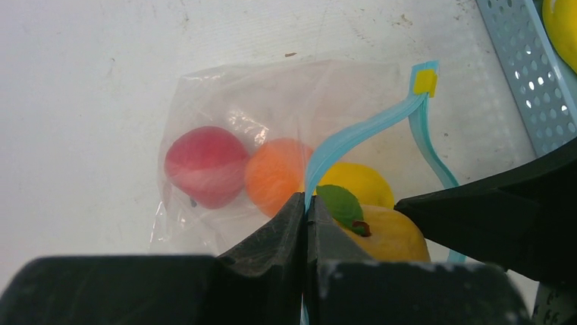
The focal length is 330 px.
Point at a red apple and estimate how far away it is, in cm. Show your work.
Position in the image: (205, 167)
Edge pixels: (186, 193), (232, 134)
Span in the image = √((232 − 186)² + (193 − 134)²) = 75 px
Physical span ≈ 6.7 cm
Depth = focal length × physical span / span in the image = 330 × 6.7 / 75 = 29.5 cm
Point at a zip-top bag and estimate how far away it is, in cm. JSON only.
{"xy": [251, 105], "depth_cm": 35.3}
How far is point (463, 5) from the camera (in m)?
0.34
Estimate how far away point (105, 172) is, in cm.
36.5
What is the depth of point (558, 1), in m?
0.29
